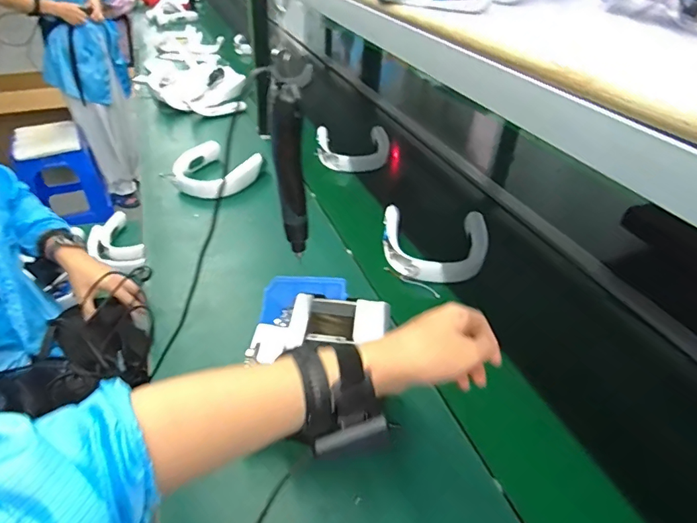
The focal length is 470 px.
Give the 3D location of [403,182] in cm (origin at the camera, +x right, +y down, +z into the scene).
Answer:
(28.6, -41.9, 252.3)

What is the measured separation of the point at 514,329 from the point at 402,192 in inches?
65.20

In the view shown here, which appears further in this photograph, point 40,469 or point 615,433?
point 615,433

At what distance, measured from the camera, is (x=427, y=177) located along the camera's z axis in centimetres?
242.7

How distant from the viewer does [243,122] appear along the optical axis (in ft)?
5.17

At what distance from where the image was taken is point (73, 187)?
247.9 centimetres

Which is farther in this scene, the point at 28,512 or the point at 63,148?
the point at 63,148

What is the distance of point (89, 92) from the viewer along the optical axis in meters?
2.17

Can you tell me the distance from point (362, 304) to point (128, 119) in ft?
6.93

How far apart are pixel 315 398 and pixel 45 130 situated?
235.7 cm

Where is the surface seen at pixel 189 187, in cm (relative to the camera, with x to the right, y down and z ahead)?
(-39.6, -18.4, 113.9)

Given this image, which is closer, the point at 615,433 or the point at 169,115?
the point at 615,433

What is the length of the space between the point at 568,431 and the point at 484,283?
29.1 centimetres

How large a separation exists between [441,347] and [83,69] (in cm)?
234.5

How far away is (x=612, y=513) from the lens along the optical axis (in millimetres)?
709

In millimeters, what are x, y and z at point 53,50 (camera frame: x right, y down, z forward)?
(-1381, -987, 2088)

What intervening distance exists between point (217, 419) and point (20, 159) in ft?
7.26

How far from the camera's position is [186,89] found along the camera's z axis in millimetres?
1665

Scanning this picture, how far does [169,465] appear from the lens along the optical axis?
343mm

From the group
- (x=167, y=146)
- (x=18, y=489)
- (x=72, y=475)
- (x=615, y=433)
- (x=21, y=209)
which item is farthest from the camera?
(x=167, y=146)

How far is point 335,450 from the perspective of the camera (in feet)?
1.35

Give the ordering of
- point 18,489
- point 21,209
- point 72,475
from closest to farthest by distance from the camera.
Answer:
point 18,489 < point 72,475 < point 21,209

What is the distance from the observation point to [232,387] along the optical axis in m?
0.37
